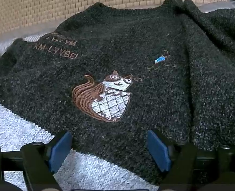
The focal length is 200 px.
Query: distance from camera to the point at <120, 55>?
a: 0.128m
b: 0.484m
c: 0.249m
Result: c: 0.249m
Query: Distance of the sweater @ <136, 65> from the lens?
a: 0.147m
b: 0.229m
Result: b: 0.229m
Query: Which of the point at <129, 100> and the point at <67, 65> is the camera farther from?
a: the point at <129, 100>
b: the point at <67, 65>
Result: b: the point at <67, 65>
Query: What's the straight distance from the sweater @ <136, 65> over to the point at <80, 42>?
a: 0.046m
b: 0.033m
c: 0.093m
d: 0.066m
Result: c: 0.093m
Query: Give me the range from the camera to the point at <33, 170>.
a: 0.072m
b: 0.122m
c: 0.042m
Result: a: 0.072m
